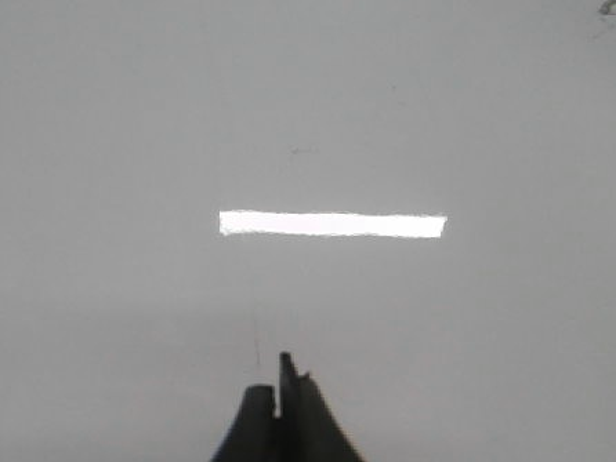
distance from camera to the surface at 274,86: 0.327 m.
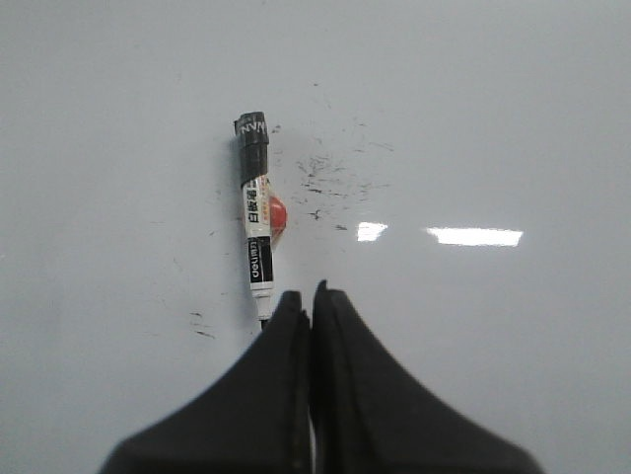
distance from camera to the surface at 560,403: 0.322 m.
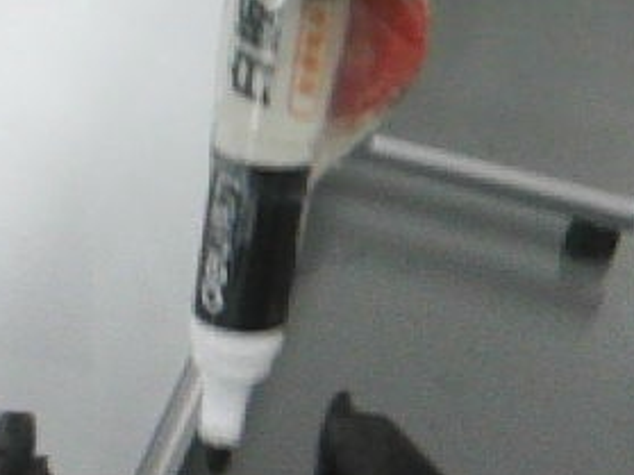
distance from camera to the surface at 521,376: 1.168 m.
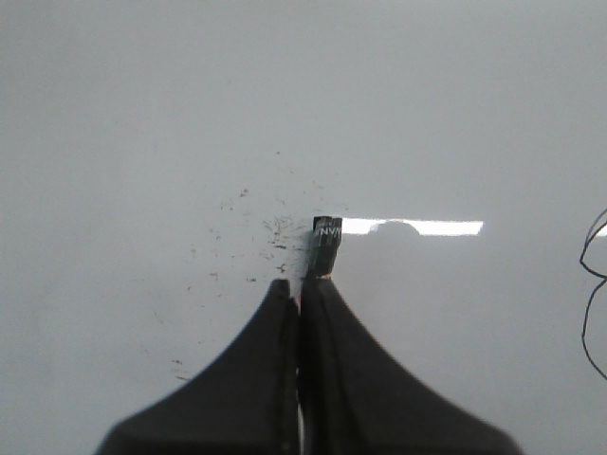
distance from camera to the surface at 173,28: 0.371 m.
